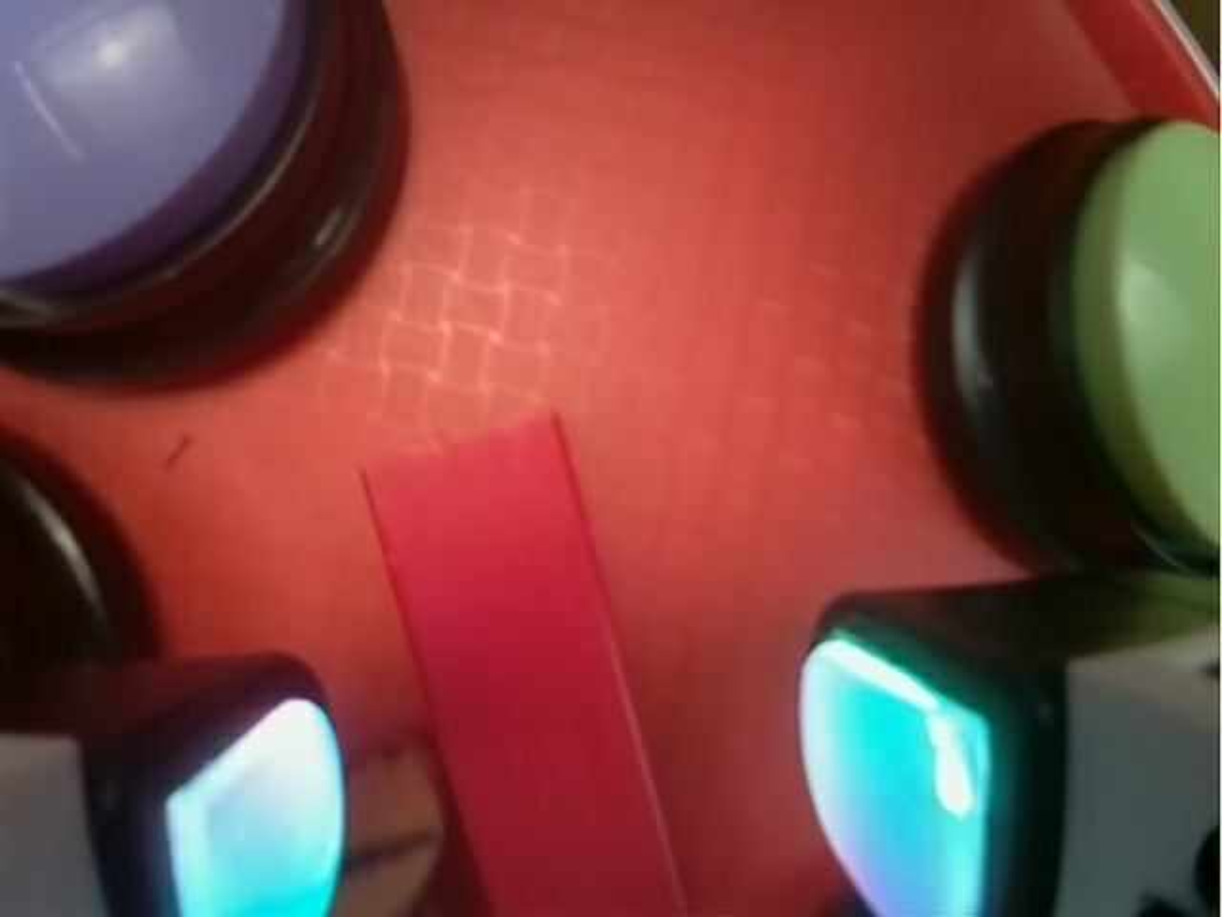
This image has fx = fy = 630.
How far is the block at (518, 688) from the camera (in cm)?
8.7
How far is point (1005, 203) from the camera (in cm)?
9.8
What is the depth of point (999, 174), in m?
0.102
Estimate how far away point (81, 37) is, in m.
0.065
